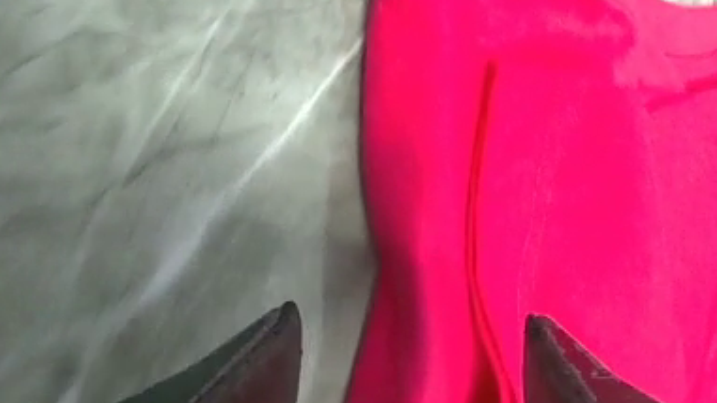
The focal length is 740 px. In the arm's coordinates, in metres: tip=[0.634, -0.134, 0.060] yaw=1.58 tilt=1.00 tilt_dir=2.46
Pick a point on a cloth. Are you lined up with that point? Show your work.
Cloth: pixel (595, 155)
Going straight down, the gripper lands at: (323, 299)
Offset right in the picture ≈ 0.087 m
Offset up in the picture ≈ 0.031 m
Picture right, in the arm's axes = (cos(yaw), sin(yaw)) = (cos(1.58), sin(1.58)) = (-0.009, 1.000)
Picture up, in the arm's axes = (-sin(yaw), cos(yaw)) = (-1.000, -0.009)
Move = offset right × picture right + offset up × picture up = 0.087 × (-0.009, 1.000) + 0.031 × (-1.000, -0.009) = (-0.032, 0.087) m
Goal = tip + move = (0.634, -0.134) + (-0.032, 0.087) = (0.602, -0.047) m
Distance to move = √((-0.032)² + 0.087²) = 0.093 m
Lined up (within 0.02 m)? 0.093 ≥ 0.02, so no
